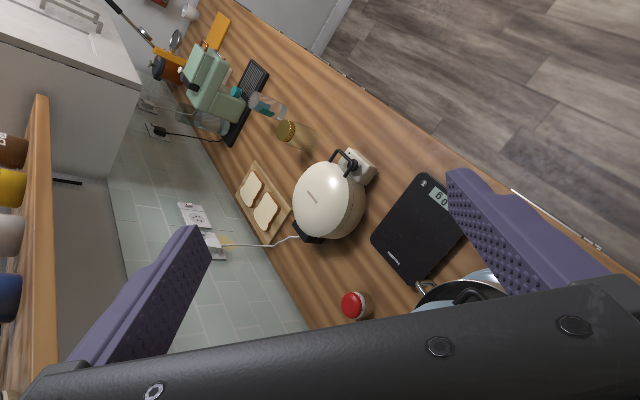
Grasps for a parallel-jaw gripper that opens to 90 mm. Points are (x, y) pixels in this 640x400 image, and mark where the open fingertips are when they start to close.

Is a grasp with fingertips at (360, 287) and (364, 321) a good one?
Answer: Yes

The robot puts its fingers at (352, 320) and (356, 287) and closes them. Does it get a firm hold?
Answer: Yes

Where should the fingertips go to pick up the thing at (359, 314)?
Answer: [[355, 287], [359, 322]]

